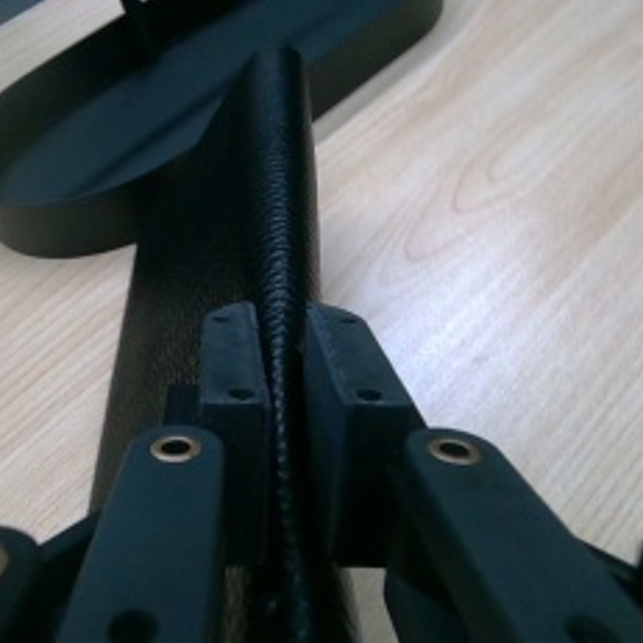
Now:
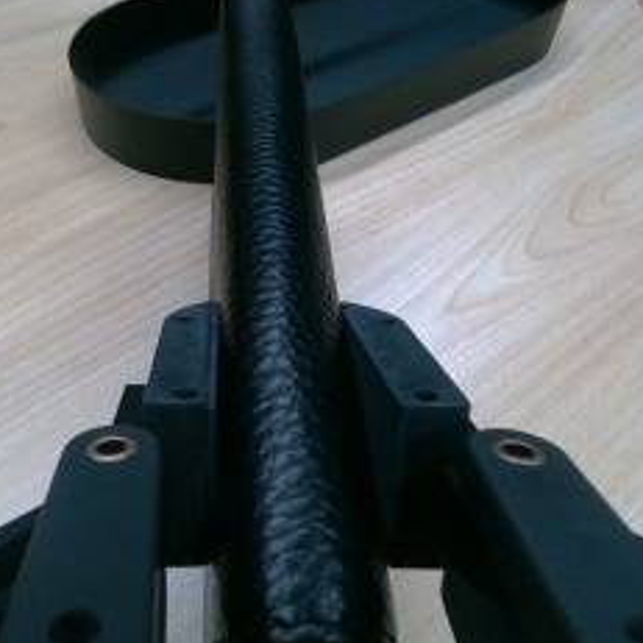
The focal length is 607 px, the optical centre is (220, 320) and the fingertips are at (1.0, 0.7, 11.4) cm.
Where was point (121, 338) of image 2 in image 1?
[7, 438]
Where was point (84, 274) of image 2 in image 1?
out of view
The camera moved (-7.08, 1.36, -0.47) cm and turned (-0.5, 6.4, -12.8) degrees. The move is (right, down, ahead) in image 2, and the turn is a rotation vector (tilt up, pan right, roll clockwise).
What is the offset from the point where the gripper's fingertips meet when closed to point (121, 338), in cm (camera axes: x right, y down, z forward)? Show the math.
Same point in image 1: (7, 438)
Lens distortion: small
With the camera's turn undone = (7, 438) rotated by (0.5, -6.4, 12.8) degrees = (-94, 378)
Shift in x = -94 - 121 = -215 px
Pixels from centre = -94 - 220 = -314 px
Depth = (focal length * move right - pixels from centre * move ahead) / shift = (607 * (-7.08) - (-314) * (-0.47)) / (-215) = (-4297.56 - 147.58) / (-215) = -4445.14 / (-215) = 20.7 cm
Right of the camera = (x - centre x) * depth / focal length = (121 - 220) * 20.7 / 607 = -3.4 cm
Down from the camera = (y - centre y) * depth / focal length = (338 - 320) * 20.7 / 607 = 0.6 cm
Offset = (right, down, depth) - fingertips = (-3.4, 0.6, 20.7) - (1.0, 0.7, 11.4) = (-4.4, -0.1, 9.3) cm
Is that point where the fingertips would close? no
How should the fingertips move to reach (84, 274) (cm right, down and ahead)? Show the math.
Same point in image 1: out of view, so can't triangulate
Estimated depth: about 22.8 cm
Right of the camera = (x - centre x) * depth / focal length = (84 - 220) * 22.8 / 607 = -5.1 cm
Down from the camera = (y - centre y) * depth / focal length = (274 - 320) * 22.8 / 607 = -1.7 cm
Offset = (right, down, depth) - fingertips = (-5.1, -1.7, 22.8) - (1.0, 0.7, 11.4) = (-6.1, -2.4, 11.4) cm
Is that point where the fingertips would close? no
